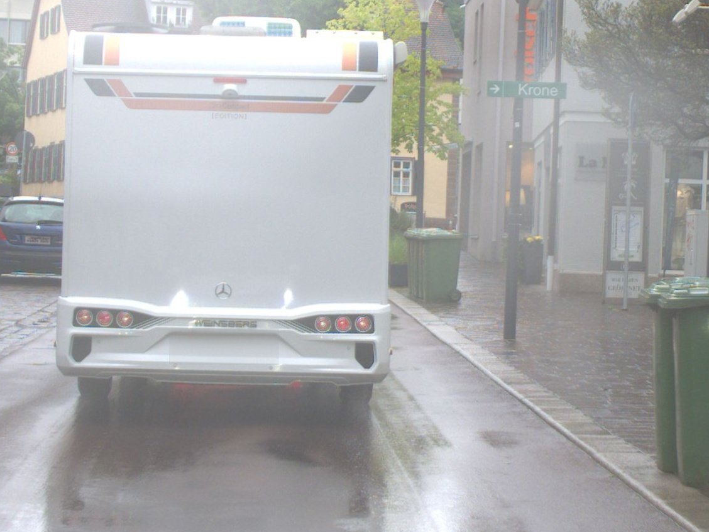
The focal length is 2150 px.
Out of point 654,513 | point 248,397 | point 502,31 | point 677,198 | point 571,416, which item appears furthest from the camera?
point 502,31

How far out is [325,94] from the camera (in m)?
14.2

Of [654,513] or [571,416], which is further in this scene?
[571,416]

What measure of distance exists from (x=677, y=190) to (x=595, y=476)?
24.9 metres

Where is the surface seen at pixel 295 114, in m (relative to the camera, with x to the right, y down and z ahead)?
(-0.39, -0.99, 14.13)

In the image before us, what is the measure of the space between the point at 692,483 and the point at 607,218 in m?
25.3

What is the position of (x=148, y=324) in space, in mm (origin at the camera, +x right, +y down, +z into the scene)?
(-1352, 381, 14130)

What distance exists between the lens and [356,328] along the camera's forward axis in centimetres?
1380

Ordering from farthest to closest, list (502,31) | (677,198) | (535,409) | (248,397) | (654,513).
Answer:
(502,31) > (677,198) > (535,409) > (248,397) > (654,513)

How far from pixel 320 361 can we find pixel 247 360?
0.48m

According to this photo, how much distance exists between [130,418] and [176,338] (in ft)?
1.97

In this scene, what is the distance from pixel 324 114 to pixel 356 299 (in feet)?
4.02

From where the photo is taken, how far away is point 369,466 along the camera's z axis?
14.2 metres

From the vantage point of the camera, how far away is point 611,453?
13247mm

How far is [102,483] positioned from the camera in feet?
46.2

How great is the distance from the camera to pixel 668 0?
31.6 m

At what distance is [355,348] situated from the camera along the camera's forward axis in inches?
557

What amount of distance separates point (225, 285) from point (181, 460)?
3.84 ft

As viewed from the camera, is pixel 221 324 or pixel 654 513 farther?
pixel 221 324

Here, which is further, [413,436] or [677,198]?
[677,198]

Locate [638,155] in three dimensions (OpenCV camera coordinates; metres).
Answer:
(4.44, -1.71, 33.69)

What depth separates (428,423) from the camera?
14.4 meters

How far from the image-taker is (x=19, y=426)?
14.2 m
